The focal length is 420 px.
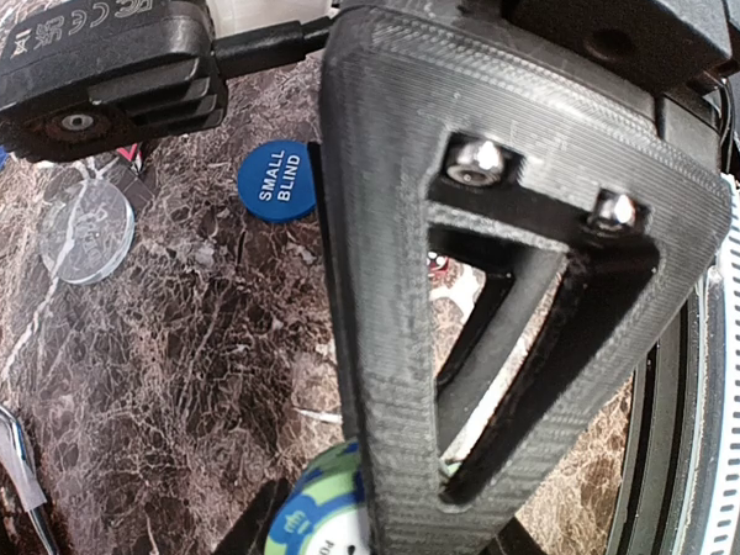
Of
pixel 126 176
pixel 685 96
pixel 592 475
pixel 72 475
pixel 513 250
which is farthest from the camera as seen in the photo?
pixel 126 176

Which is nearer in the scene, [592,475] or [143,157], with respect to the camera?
[592,475]

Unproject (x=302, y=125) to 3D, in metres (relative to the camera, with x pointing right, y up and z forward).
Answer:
(-0.038, 0.087, 0.230)

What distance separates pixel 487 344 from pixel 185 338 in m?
0.154

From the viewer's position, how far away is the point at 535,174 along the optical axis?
0.047 meters

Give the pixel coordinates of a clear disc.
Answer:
(86, 231)

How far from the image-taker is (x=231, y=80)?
0.236 meters

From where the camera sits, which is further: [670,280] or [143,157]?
[143,157]

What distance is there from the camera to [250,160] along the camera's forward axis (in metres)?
0.217

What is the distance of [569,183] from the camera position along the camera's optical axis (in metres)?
0.048

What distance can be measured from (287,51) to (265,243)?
14.3cm

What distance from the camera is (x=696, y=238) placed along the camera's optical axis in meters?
0.051

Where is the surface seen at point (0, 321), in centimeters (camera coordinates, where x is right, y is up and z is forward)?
(-21.5, -2.6, 18.0)

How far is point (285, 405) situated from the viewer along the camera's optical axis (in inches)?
7.42

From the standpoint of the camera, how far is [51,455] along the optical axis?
165 millimetres

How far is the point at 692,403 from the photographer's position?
0.204 meters

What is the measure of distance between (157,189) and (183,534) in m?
0.181

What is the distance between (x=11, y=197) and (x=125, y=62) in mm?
238
